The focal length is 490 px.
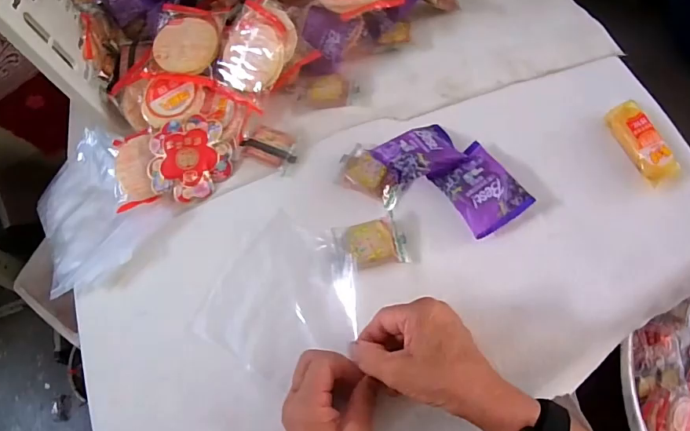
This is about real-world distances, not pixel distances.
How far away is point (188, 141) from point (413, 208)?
0.256 m

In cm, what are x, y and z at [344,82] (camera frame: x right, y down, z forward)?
(0.0, -14.5, 51.5)

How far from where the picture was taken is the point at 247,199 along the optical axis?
492mm

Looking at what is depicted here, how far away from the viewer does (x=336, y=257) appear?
438 mm

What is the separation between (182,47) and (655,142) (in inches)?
19.78

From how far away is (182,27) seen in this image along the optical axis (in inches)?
20.38

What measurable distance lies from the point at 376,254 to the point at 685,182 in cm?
31.5

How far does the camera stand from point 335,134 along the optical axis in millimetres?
500

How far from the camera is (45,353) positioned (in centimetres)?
99.1

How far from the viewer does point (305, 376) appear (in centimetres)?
35.6

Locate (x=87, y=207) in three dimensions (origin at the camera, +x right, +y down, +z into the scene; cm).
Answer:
(-32.4, -1.9, 55.1)

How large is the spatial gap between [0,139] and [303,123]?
0.784 metres

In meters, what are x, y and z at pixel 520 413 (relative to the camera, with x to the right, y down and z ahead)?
(0.120, 0.130, 0.292)

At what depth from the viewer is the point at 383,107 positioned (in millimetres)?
501

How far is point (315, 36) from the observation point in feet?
1.687

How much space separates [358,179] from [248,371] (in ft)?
0.679

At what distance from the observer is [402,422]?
386mm

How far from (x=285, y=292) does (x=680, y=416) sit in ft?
2.245
